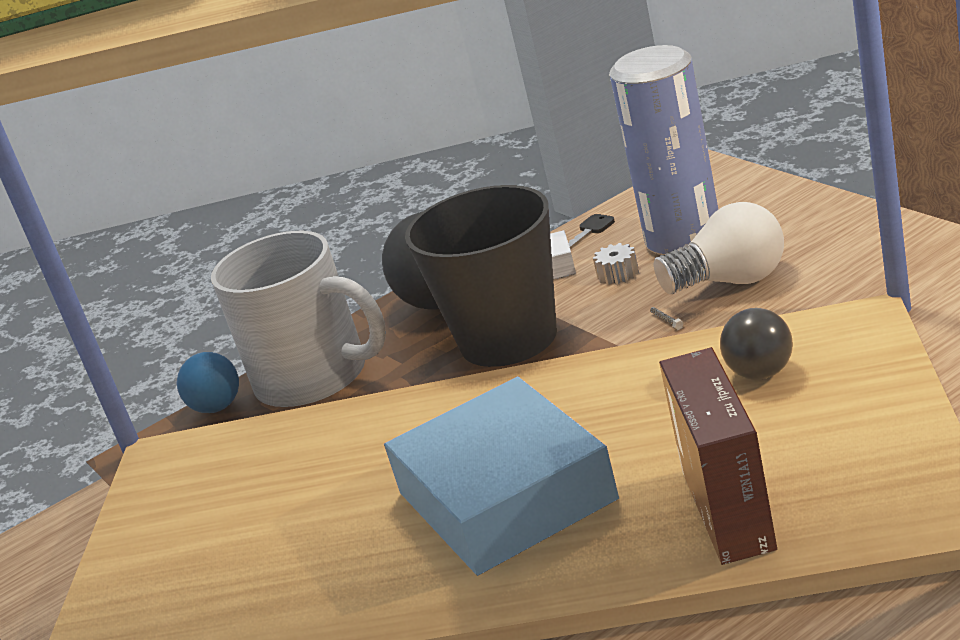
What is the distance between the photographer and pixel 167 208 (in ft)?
11.998

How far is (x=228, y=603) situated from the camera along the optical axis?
2.460ft

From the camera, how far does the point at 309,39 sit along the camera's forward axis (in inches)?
135.94

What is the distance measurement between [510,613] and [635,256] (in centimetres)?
34.0

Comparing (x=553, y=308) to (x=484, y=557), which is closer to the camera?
(x=484, y=557)

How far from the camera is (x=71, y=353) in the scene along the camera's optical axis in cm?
311.5

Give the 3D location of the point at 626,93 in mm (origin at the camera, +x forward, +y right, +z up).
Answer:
(920, 93, 144)

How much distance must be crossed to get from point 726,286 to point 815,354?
0.123 metres

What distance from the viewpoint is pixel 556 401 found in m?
0.838

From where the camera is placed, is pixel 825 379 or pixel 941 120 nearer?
pixel 825 379

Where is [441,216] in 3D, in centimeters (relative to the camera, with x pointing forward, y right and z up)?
(92.8, -2.5, 6.6)

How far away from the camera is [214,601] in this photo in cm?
75.4

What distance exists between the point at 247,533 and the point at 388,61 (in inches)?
109.77

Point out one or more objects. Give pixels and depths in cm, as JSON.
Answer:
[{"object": "can", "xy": [664, 144], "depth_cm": 92.9}, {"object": "box", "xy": [719, 455], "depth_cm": 65.3}]

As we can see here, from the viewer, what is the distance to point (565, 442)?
2.425 feet

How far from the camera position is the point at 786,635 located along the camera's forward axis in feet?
2.143

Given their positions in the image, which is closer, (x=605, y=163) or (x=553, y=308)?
(x=553, y=308)

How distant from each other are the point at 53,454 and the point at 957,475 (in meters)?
2.320
